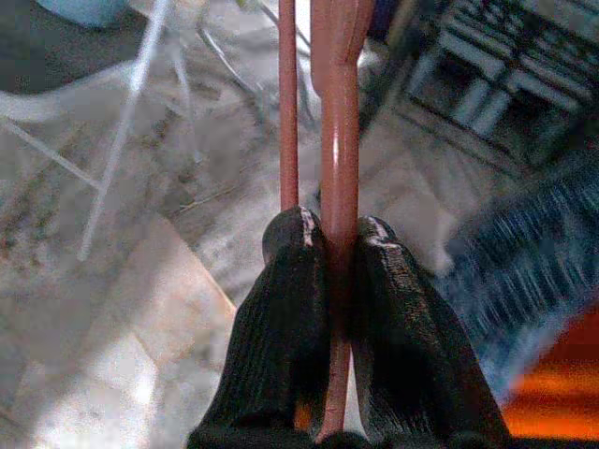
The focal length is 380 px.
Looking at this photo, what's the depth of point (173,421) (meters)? Roughly 0.746m
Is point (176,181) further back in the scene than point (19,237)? Yes
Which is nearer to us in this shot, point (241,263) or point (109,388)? Point (109,388)
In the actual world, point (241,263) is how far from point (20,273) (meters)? Roughly 0.480m
